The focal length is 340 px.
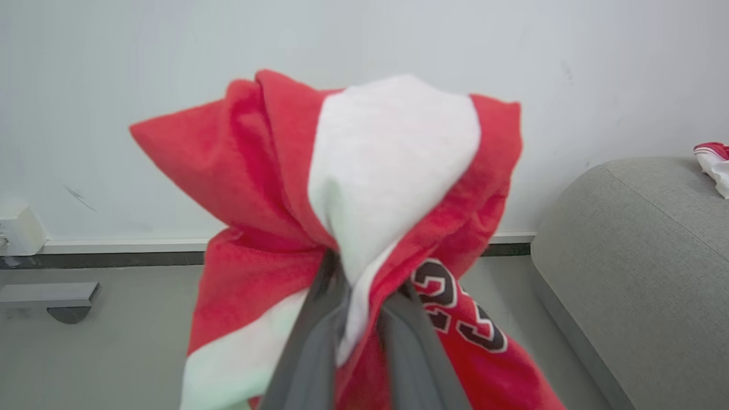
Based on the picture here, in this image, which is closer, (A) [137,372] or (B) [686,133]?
(A) [137,372]

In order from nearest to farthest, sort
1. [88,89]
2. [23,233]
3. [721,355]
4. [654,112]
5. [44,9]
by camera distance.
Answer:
[721,355], [44,9], [88,89], [23,233], [654,112]

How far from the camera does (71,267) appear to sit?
0.686 m

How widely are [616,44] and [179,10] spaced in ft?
2.366

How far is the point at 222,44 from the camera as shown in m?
0.522

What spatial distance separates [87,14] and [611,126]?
0.937 metres

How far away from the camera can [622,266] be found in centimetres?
49.2

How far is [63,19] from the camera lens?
0.469 m

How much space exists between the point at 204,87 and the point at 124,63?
0.120 metres

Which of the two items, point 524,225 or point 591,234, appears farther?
point 524,225

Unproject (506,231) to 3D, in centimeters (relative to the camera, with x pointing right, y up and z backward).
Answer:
(33.9, -6.3, -82.2)

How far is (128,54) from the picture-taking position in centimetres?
50.8

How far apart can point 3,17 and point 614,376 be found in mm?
1041

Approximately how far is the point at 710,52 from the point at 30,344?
53.67 inches

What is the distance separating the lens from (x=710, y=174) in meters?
0.488

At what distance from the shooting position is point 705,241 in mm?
418

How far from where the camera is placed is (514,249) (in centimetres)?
85.5

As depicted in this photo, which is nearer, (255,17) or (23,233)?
(255,17)

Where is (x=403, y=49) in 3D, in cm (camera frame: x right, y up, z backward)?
(6.3, 25.3, -56.6)

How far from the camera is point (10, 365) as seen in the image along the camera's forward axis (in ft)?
1.686

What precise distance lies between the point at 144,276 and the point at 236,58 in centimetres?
50.0

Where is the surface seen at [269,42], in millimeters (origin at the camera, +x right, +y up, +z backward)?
(-147, 253, -530)

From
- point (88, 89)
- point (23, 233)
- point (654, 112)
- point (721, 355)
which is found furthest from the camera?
point (654, 112)
